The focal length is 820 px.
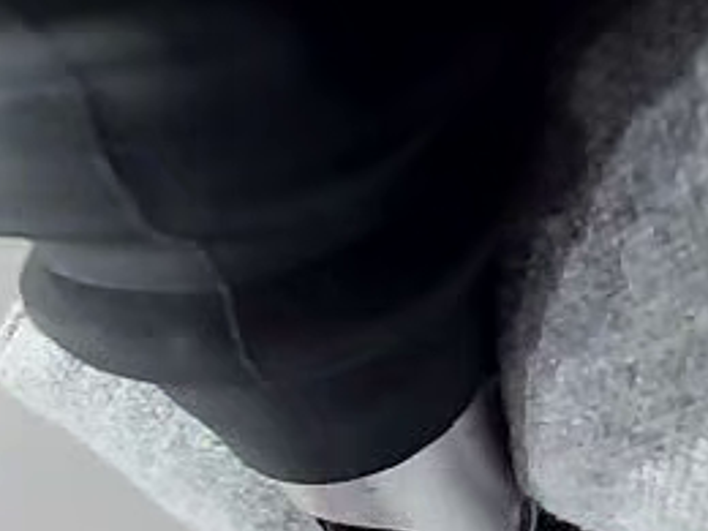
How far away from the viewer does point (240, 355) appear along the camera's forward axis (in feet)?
0.240

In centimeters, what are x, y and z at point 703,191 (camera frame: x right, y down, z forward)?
(2.7, -0.6, 6.2)

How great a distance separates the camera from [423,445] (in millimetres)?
76

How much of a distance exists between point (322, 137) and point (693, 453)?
0.132 ft

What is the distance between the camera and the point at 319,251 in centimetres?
6.9

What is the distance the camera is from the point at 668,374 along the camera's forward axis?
66mm

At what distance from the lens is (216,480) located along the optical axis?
10.6 cm

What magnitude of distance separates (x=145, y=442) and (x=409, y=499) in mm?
39

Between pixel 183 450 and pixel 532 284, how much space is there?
0.054m

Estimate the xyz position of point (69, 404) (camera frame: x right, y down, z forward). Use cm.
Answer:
(-3.5, 1.8, 11.1)

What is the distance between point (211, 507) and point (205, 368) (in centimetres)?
4.1

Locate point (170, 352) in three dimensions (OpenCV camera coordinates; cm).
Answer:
(-1.5, 0.8, 7.5)

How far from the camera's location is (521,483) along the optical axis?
0.276 feet

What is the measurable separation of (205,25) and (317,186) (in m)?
0.013

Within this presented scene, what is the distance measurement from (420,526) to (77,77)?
0.056 metres

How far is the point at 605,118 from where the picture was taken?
0.218 ft

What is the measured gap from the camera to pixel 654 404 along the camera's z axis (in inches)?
2.65

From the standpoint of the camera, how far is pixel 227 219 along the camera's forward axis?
0.214 ft
